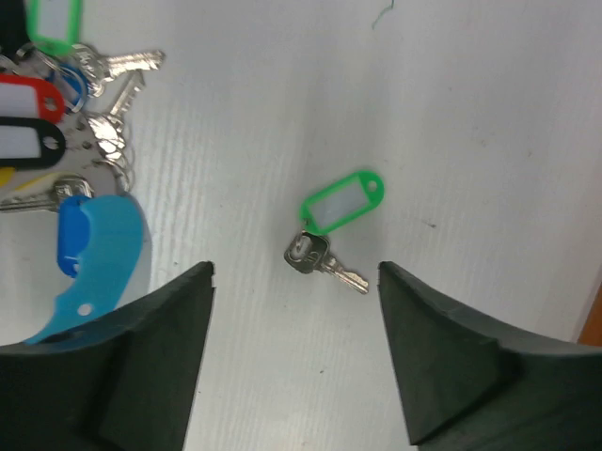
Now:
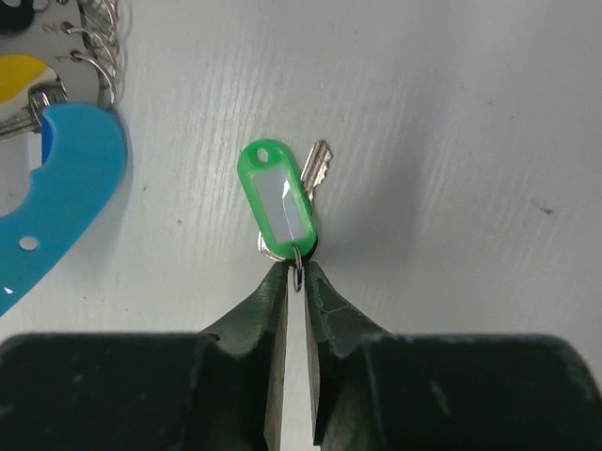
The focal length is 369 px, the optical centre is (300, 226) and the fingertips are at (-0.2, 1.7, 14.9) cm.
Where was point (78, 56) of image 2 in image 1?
[96, 161]
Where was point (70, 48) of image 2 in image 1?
[90, 158]
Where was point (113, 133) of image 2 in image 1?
[133, 213]
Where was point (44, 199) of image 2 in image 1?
[92, 273]
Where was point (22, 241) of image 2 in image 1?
[79, 310]
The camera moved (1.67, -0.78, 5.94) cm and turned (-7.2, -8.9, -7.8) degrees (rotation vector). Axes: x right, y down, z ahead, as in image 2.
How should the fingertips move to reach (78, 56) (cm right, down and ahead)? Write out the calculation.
Match in image 1: (96, 161)
Lens distortion: small
With the camera's turn undone = (96, 161) rotated by (7.2, 8.9, 7.8) degrees = (173, 95)
Disparity in x = 173 − 78 = 95 px
Pixels from centre = 173 − 300 = -127 px
Depth = (focal length × move right − pixels from centre × move ahead) ÷ disparity = (369 × 1.67 − (-127) × 5.94) ÷ 95 = (616.23 − (-754.38)) ÷ 95 = 1370.61 ÷ 95 = 14.4 cm
Right of the camera ≈ -8.8 cm
Down from the camera ≈ -6.7 cm
Offset = (right, down, depth) − fingertips = (-8.8, -6.7, 14.4) − (-0.2, 1.7, 14.9) = (-8.6, -8.4, -0.5) cm
Would closing now pinch that exact spot? no
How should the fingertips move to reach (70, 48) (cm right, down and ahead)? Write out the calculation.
Match in image 1: (90, 158)
Lens distortion: small
With the camera's turn undone = (90, 158) rotated by (7.2, 8.9, 7.8) degrees = (168, 92)
Disparity in x = 168 − 70 = 98 px
Pixels from centre = 168 − 300 = -132 px
Depth = (focal length × move right − pixels from centre × move ahead) ÷ disparity = (369 × 1.67 − (-132) × 5.94) ÷ 98 = (616.23 − (-784.08)) ÷ 98 = 1400.31 ÷ 98 = 14.3 cm
Right of the camera ≈ -9.1 cm
Down from the camera ≈ -7.0 cm
Offset = (right, down, depth) − fingertips = (-9.1, -7.0, 14.3) − (-0.2, 1.7, 14.9) = (-8.9, -8.7, -0.6) cm
Would closing now pinch that exact spot? no
